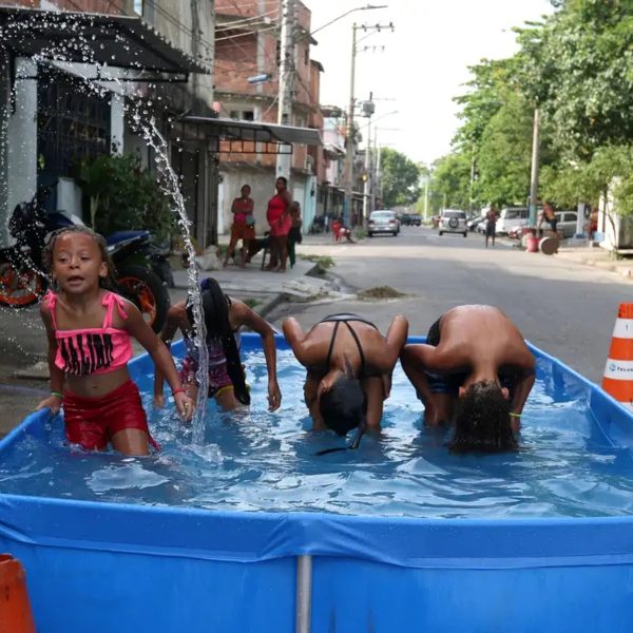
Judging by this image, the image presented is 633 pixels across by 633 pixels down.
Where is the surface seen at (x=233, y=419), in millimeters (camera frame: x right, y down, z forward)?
(-540, 671, 6094)

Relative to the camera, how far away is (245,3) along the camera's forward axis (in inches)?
1844

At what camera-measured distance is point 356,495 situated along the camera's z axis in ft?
14.5

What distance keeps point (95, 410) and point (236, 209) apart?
15.1 m

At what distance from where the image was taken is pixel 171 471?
460 centimetres

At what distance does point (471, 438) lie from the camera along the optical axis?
4840 millimetres

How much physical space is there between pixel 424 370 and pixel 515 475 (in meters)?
0.92

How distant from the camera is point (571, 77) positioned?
26.7 metres

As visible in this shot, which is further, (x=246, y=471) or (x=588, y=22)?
(x=588, y=22)

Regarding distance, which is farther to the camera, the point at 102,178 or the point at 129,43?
the point at 102,178

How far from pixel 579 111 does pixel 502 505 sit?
2468 cm

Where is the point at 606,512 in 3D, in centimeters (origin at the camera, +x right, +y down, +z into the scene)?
(131, 89, 423)

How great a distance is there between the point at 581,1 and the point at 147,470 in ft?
78.4

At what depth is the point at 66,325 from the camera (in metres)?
4.45

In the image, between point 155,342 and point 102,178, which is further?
point 102,178

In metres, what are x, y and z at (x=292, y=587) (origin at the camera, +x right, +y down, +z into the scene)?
(-0.07, 0.82, 2.84)

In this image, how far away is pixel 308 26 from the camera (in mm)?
52719

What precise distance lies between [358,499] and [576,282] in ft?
53.8

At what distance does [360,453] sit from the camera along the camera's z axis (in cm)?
514

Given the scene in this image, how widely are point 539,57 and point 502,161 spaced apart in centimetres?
2777

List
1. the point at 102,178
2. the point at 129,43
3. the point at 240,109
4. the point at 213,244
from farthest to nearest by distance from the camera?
the point at 240,109 → the point at 213,244 → the point at 102,178 → the point at 129,43

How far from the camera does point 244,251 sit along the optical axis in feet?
64.3

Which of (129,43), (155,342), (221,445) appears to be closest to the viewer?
(155,342)
